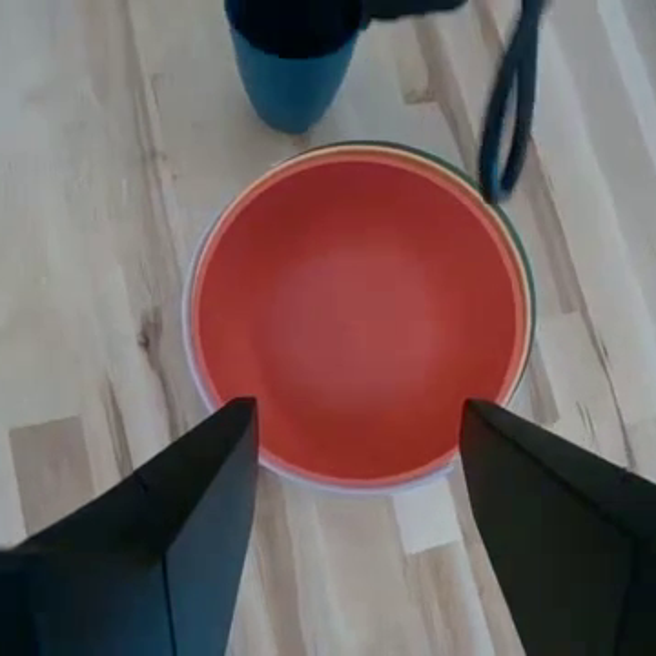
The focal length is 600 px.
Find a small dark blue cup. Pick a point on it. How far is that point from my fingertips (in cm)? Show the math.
Where the fingertips would meet: at (365, 430), depth: about 10.9 cm
Small dark blue cup: at (294, 48), depth: about 33.2 cm
Forward = object depth - fingertip depth = 33.2 - 10.9 = 22.3 cm
Right of the fingertips: about -1.8 cm
Down from the fingertips: about -17.6 cm
Straight-line distance = sqrt(forward^2 + right^2 + down^2) = sqrt(22.3^2 + (-1.8)^2 + (-17.6)^2) = 28.5 cm
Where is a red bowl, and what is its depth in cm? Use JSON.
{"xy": [358, 294], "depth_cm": 30.9}
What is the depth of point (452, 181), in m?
0.276
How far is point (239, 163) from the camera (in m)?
0.412
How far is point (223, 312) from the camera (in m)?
0.282
